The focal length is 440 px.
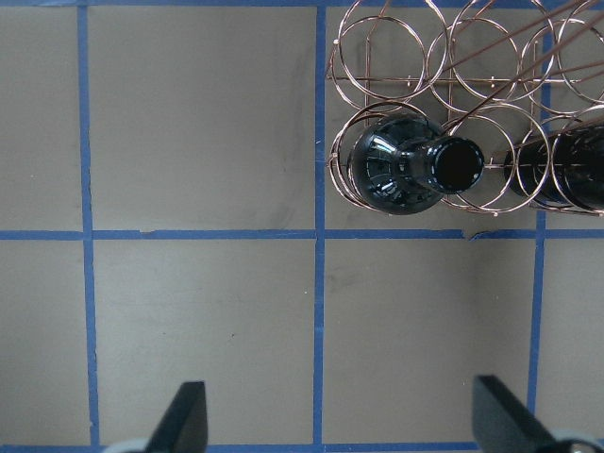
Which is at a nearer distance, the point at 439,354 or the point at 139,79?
the point at 139,79

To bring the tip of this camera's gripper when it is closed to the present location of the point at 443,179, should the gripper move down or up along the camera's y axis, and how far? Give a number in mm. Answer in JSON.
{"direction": "up", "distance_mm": 81}

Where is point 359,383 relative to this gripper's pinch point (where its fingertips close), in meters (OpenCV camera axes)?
(0.046, 0.116, 0.320)

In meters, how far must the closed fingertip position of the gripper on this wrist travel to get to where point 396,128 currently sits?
0.189

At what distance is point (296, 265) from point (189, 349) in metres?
0.149

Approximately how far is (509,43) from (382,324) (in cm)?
32.3

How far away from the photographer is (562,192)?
349 millimetres

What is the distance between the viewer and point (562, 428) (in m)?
0.489

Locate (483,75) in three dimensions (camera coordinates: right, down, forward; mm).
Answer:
(183, -154, 454)

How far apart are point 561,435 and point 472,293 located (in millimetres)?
197

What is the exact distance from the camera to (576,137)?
13.14 inches

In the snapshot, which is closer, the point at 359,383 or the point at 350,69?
the point at 350,69

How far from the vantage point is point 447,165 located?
208 mm

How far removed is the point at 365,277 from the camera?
0.470 m

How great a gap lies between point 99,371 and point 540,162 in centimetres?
48.9

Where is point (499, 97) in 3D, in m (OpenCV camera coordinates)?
(0.201, -0.132, 0.455)

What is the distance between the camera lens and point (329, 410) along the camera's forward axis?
18.97 inches

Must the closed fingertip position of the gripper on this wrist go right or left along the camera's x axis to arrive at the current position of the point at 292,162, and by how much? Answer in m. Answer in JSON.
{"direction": "left", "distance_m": 0.027}

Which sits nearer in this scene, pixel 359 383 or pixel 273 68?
pixel 273 68

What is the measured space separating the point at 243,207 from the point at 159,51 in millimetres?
180

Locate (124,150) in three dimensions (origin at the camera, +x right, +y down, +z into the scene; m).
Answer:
(-0.191, -0.076, 0.453)

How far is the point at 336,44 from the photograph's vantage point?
1.151 feet

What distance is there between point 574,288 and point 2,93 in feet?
2.098

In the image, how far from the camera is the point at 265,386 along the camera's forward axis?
478 millimetres

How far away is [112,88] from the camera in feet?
1.467
